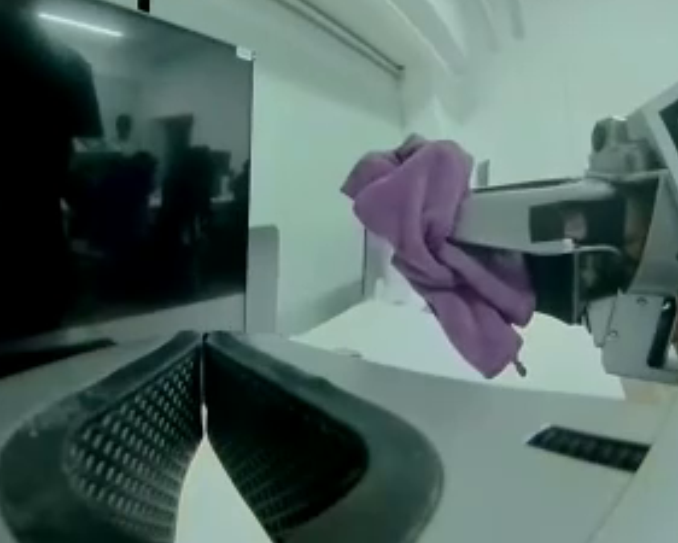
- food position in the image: no food in view
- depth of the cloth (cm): 21.5
